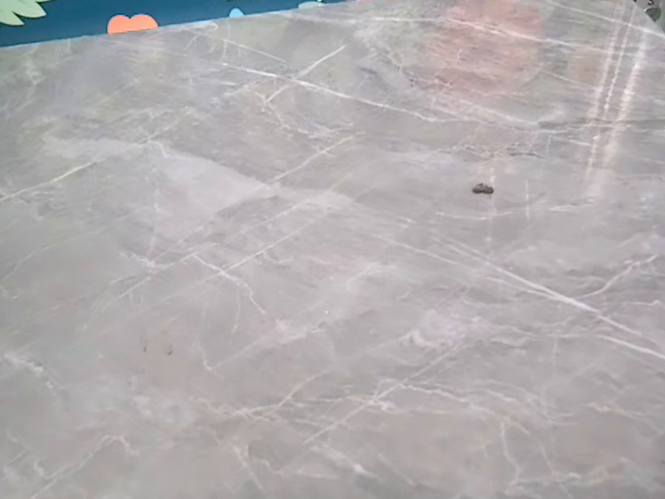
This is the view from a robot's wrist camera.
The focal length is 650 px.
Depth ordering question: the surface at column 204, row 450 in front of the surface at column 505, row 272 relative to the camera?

yes

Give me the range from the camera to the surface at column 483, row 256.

26.1 cm

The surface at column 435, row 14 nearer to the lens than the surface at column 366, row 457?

no

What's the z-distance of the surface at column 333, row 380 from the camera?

22.1 cm

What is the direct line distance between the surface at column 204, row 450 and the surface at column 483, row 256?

12.9 cm

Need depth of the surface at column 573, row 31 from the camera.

37.9 cm

